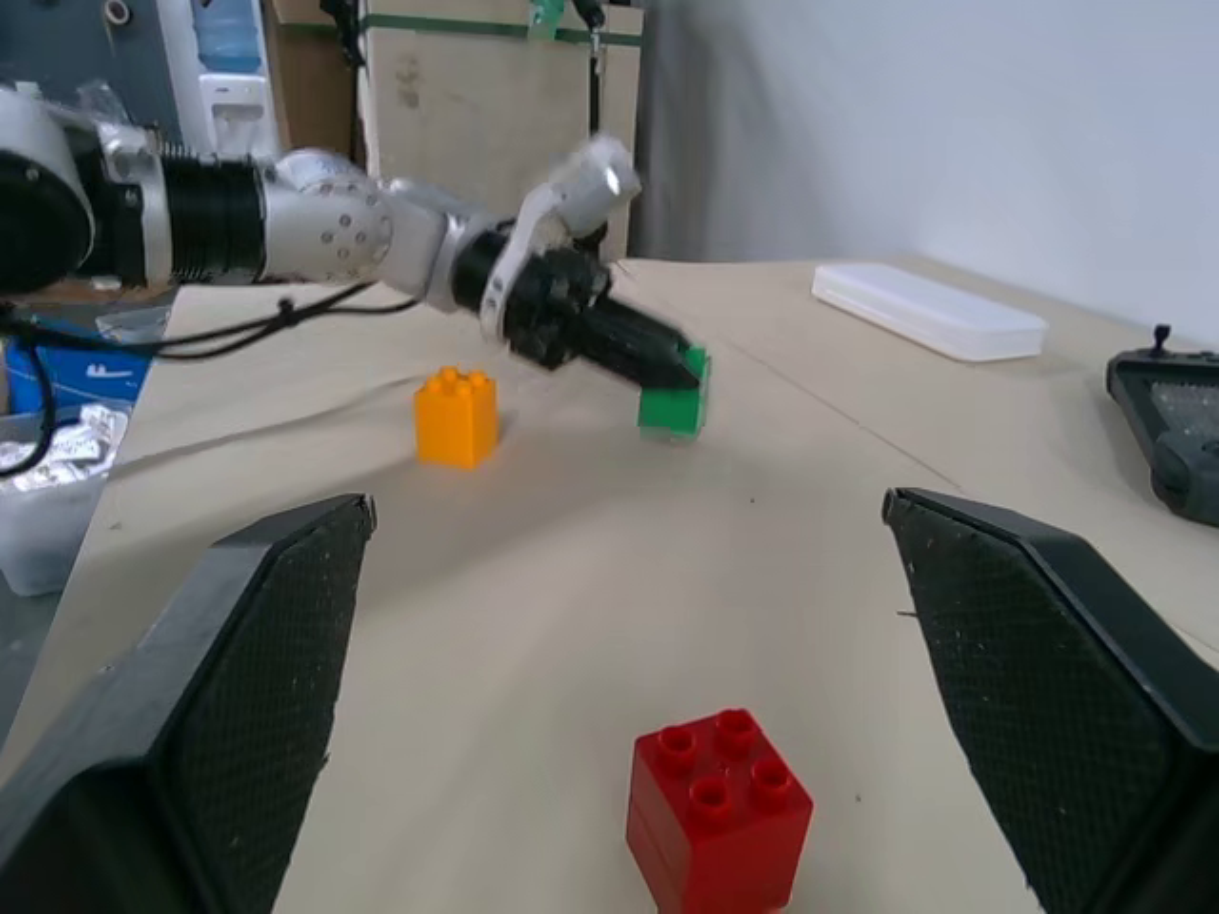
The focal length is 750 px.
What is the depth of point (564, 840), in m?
0.195
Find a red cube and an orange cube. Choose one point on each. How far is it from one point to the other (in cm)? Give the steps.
Red cube: pixel (720, 814), depth ≈ 15.9 cm
Orange cube: pixel (454, 404), depth ≈ 35.9 cm
Gap in the image plane ≈ 13.8 cm
Depth gap = 35.9 − 15.9 = 20.0 cm
Distance = √(gap in the image plane² + depth gap²) = √(13.8² + 20.0²) = 24.3 cm
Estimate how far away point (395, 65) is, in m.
1.207
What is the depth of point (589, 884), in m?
0.185
